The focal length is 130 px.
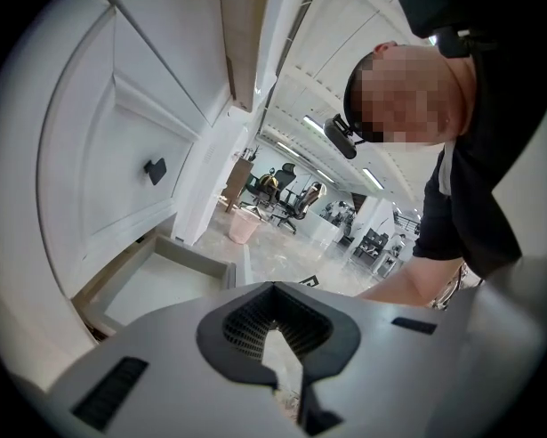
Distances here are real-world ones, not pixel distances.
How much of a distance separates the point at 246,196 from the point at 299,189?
2798mm

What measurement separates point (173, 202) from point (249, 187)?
6.886 feet

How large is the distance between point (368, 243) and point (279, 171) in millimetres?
4917

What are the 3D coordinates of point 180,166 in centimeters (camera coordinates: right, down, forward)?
(-18.5, -10.4, 22.6)

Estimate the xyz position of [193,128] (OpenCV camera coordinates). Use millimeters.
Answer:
(-137, -155, 182)

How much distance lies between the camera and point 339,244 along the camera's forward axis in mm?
5238

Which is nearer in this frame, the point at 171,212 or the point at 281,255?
the point at 171,212

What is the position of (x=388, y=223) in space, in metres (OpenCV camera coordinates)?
(5.480, 0.205, 5.246)

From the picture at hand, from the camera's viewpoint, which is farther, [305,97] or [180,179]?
[305,97]

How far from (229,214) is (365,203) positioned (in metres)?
6.567

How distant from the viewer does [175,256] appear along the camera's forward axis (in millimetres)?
306

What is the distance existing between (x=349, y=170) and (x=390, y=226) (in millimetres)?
3595

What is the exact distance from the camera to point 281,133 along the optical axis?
5.153m

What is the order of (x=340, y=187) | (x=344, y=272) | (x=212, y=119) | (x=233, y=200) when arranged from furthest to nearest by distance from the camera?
1. (x=340, y=187)
2. (x=344, y=272)
3. (x=233, y=200)
4. (x=212, y=119)

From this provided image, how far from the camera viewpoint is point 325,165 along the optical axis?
19.174ft

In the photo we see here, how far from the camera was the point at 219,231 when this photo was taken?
124.3 cm

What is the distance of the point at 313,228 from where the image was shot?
352.4 cm

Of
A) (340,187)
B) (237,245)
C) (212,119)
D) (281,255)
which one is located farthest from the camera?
(340,187)

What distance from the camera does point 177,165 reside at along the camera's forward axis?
0.688 feet

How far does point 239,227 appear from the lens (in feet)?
3.950

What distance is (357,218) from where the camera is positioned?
599.8cm

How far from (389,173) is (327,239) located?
9.599ft

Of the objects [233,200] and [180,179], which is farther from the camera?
[233,200]
